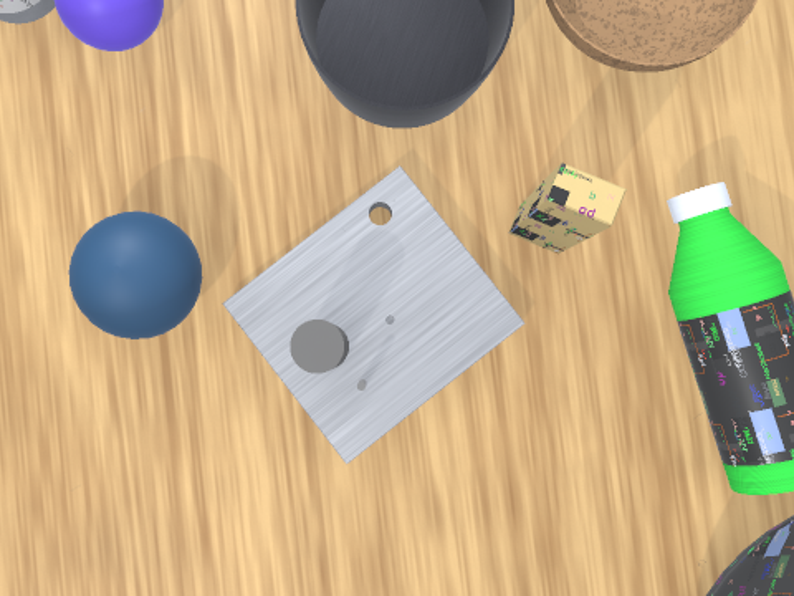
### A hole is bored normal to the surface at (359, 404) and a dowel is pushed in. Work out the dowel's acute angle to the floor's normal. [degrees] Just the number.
0

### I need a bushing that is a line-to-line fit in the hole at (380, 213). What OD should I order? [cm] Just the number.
1.3

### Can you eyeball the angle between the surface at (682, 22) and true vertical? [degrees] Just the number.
49

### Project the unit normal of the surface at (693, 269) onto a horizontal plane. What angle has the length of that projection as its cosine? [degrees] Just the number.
32

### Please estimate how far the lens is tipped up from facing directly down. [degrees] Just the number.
4

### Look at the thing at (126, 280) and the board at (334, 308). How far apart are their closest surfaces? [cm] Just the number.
1.4

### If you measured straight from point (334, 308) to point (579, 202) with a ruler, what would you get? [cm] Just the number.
15.0

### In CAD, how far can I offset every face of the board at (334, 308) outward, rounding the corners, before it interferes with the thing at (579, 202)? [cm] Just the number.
2.7

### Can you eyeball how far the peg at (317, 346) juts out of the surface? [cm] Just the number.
6.4

